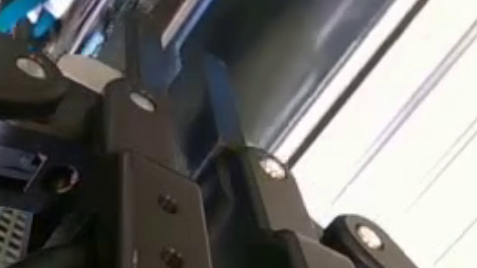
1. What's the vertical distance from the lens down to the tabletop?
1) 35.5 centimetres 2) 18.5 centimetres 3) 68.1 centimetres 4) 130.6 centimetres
1
